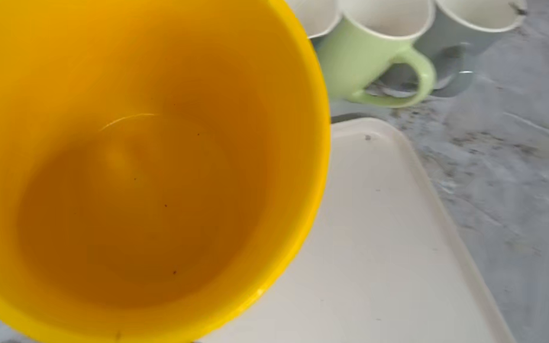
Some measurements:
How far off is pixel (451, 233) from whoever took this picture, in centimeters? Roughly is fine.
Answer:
40 cm
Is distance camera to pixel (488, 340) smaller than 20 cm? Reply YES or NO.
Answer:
NO
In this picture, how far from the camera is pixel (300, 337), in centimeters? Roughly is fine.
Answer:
33 cm
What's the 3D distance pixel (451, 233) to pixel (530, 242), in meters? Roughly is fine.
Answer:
0.08 m
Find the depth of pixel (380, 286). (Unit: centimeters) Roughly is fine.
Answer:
37 cm
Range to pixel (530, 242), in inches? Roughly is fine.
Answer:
17 in
